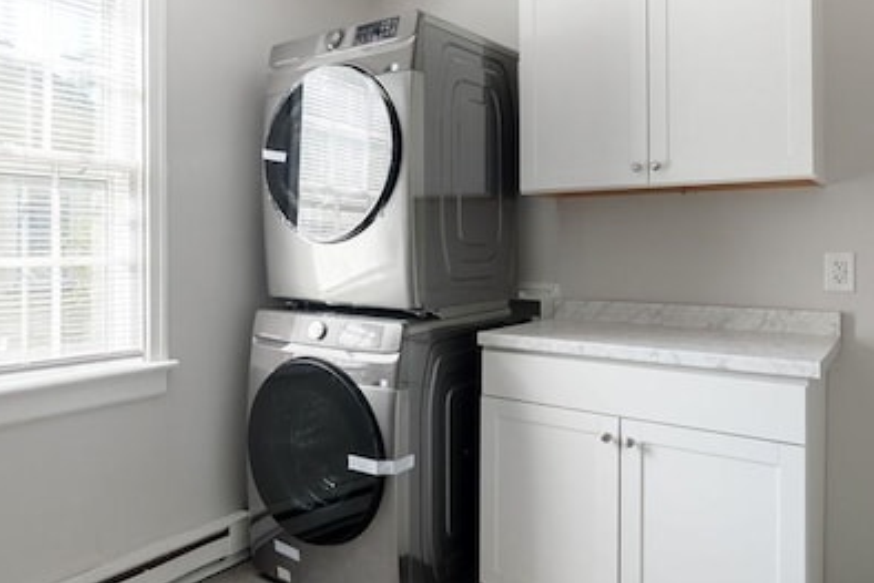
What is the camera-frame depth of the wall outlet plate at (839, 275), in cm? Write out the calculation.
Opposite edges: (840, 251), (840, 293)
Real size parallel to the image plane ≈ 13.0 cm
Apparent size = 293 - 251 = 42 px
Focal length ≈ 700 px
Depth = focal length * real size / apparent size = 700 * 13.0 / 42 = 216.7 cm
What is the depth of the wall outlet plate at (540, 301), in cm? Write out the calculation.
Opposite edges: (517, 298), (562, 298)
Real size parallel to the image plane ≈ 17.5 cm
Apparent size = 562 - 517 = 45 px
Depth = focal length * real size / apparent size = 700 * 17.5 / 45 = 272.2 cm
